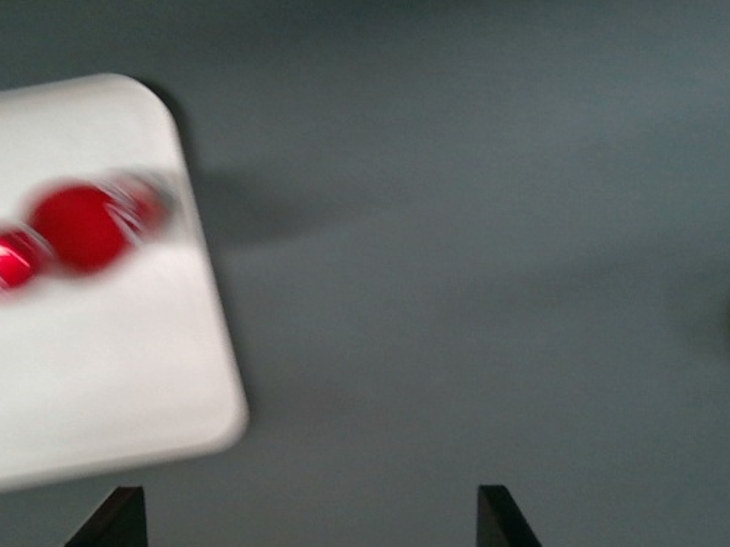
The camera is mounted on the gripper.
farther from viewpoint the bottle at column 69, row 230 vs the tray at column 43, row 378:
The tray.
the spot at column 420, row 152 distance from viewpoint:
38.7 cm.
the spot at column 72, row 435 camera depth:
40.0 cm.
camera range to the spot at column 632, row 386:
45.0 cm.
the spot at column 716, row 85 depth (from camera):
40.1 cm.
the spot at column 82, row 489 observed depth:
41.6 cm.
